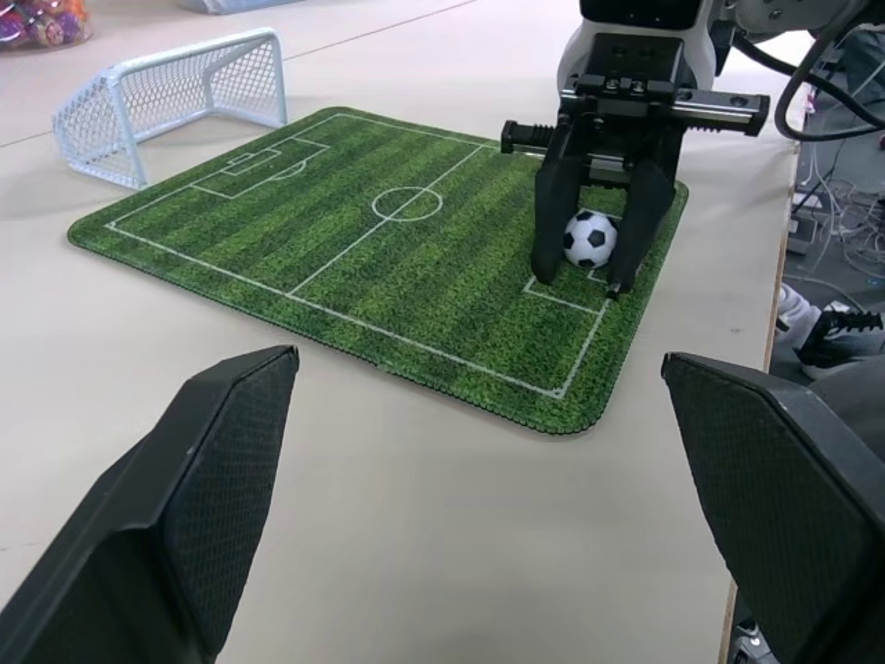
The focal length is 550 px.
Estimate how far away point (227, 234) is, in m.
0.238
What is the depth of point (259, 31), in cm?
29.8
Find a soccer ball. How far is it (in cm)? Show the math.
Location: (591, 234)
Opposite edges: (581, 267), (597, 213)
Apparent size = sqrt((597 - 581)^2 + (267 - 213)^2) = 56 px
True size ≈ 2.2 cm
Depth = focal length * true size / apparent size = 550 * 2.2 / 56 = 21.6 cm
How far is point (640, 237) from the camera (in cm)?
20.2
